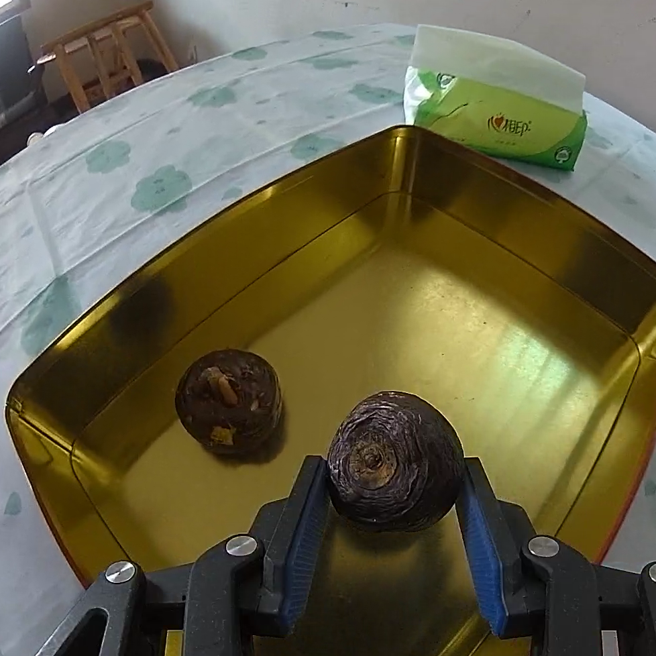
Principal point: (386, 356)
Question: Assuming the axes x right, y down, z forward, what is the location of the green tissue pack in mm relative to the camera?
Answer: (73, -184, 238)

